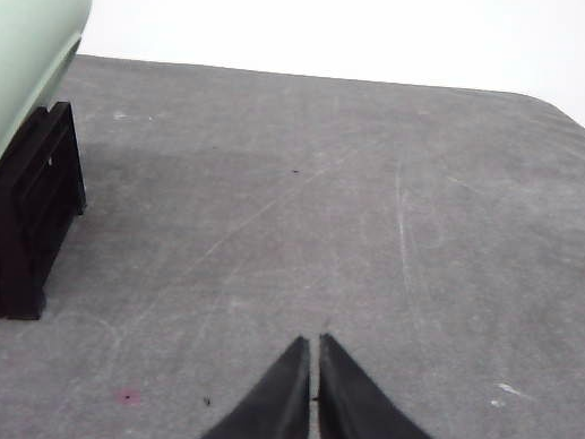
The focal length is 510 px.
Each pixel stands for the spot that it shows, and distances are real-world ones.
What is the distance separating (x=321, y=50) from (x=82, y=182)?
0.415 m

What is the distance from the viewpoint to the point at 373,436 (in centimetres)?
7.9

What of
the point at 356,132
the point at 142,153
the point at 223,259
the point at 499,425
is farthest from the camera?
the point at 356,132

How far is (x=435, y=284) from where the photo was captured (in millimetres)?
337

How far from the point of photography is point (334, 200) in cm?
41.9

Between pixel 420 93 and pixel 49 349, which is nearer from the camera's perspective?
pixel 49 349

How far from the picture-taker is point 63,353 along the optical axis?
0.262 m

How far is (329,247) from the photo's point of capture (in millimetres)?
362

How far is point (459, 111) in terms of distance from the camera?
64.5 centimetres

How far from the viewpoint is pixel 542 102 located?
719mm

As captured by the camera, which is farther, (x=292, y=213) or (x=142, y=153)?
(x=142, y=153)

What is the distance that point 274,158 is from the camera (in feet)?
1.558

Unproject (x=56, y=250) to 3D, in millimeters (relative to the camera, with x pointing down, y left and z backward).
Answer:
(19, 146, -324)

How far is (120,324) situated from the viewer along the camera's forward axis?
28.2 centimetres

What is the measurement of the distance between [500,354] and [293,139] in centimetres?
30.2

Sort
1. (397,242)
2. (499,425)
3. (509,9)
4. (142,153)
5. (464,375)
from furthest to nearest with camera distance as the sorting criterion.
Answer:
(509,9)
(142,153)
(397,242)
(464,375)
(499,425)

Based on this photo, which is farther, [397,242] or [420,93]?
[420,93]

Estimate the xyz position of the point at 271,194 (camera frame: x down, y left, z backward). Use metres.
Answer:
(-0.021, 0.017, -0.418)

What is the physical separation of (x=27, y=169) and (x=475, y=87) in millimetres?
621

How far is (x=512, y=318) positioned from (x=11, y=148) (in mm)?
299

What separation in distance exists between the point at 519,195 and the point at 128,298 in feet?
1.142

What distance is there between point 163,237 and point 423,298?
17.9cm

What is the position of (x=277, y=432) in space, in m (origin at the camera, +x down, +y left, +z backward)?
(0.035, 0.002, -0.083)
